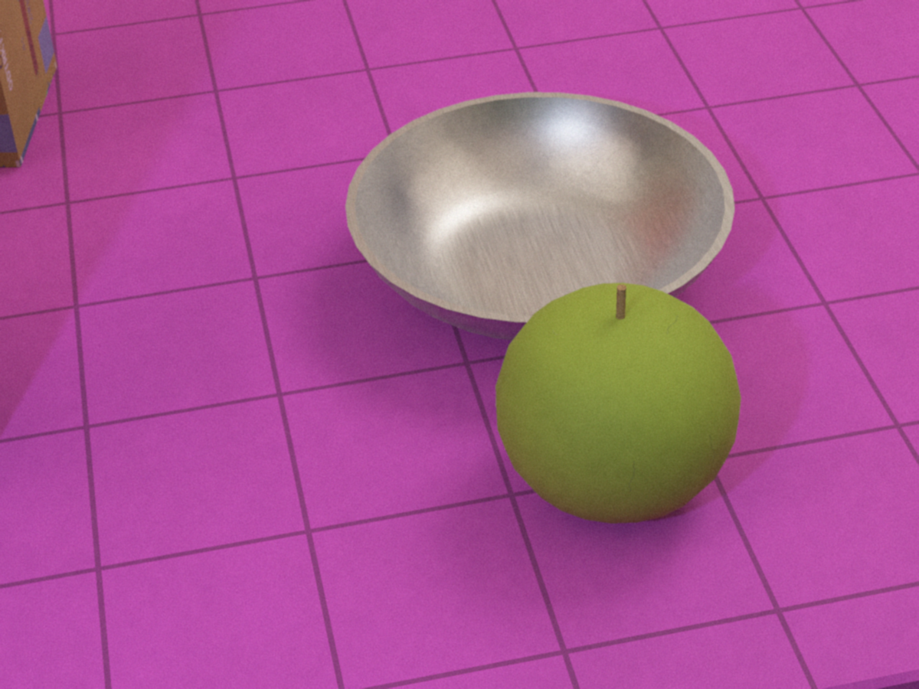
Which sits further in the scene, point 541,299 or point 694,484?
point 541,299

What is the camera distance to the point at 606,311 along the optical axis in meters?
0.475

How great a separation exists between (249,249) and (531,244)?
97 millimetres

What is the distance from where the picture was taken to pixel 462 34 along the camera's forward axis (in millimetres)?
707

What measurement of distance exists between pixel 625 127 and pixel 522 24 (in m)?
0.121

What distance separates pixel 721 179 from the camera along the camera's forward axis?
1.882ft

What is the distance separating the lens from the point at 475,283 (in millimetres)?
580

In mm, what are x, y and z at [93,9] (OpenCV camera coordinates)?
(-152, -139, 731)

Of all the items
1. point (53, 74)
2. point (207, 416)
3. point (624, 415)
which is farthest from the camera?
point (53, 74)

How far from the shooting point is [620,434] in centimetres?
46.1

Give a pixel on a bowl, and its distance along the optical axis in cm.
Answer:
[535,206], 61.1 cm

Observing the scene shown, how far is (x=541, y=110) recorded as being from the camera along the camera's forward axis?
0.615 metres

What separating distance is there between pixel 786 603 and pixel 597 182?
0.188 meters

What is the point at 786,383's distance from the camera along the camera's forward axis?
0.545 meters

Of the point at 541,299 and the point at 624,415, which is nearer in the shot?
the point at 624,415

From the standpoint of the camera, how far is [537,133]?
0.617 metres

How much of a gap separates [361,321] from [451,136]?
0.081 metres

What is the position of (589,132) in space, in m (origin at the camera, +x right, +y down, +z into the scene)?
(0.045, -0.074, 0.614)
